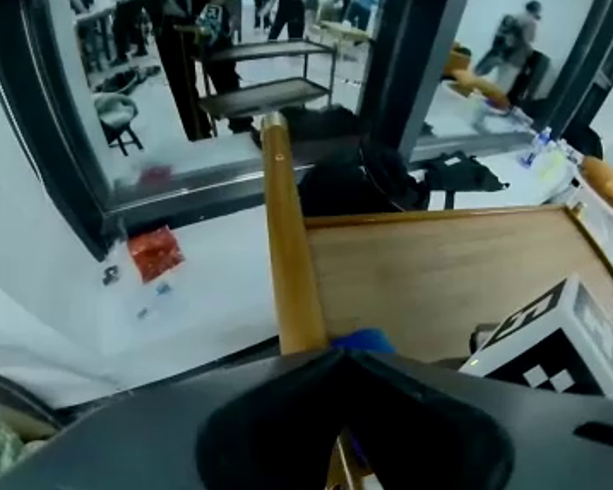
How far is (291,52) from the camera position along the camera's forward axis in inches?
38.44

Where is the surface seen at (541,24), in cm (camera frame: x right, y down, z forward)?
(269.2, -258.2, 165.7)

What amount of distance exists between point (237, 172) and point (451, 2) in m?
0.744

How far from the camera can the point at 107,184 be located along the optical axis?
679 millimetres

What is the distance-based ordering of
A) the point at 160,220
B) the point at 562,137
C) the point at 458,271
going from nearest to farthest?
1. the point at 458,271
2. the point at 160,220
3. the point at 562,137

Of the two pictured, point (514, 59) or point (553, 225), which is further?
point (514, 59)

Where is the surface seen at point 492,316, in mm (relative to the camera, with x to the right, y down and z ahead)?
(251, 102, 297)

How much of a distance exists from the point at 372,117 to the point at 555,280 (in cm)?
71.3

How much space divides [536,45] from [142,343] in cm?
425.7

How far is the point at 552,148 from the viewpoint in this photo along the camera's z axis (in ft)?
3.183

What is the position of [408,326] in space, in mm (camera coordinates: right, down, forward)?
(120, 99, 288)

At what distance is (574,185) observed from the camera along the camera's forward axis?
152.4 centimetres

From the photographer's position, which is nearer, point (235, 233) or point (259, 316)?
point (259, 316)

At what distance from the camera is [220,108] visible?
104.5 centimetres

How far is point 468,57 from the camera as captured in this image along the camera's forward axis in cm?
273.1

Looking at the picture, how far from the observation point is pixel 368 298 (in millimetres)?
305

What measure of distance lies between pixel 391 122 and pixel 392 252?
56.2 centimetres

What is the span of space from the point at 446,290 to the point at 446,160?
785 mm

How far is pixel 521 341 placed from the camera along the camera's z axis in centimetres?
8.9

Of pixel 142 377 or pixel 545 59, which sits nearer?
pixel 142 377

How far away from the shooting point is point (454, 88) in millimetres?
1739

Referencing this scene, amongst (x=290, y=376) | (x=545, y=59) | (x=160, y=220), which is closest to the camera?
(x=290, y=376)

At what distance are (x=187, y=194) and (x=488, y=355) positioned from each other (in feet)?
2.492
